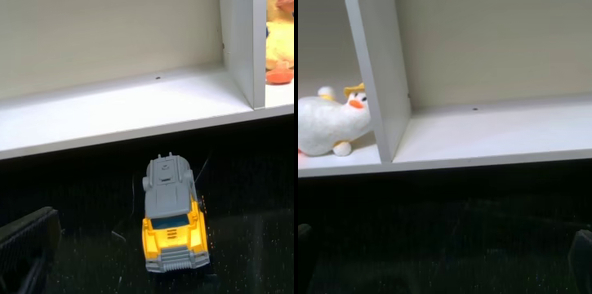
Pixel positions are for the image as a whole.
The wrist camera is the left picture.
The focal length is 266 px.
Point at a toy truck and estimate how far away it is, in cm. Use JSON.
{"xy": [174, 220], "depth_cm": 22.6}
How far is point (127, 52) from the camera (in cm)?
44.0
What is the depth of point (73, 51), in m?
0.438
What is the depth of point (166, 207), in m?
0.229
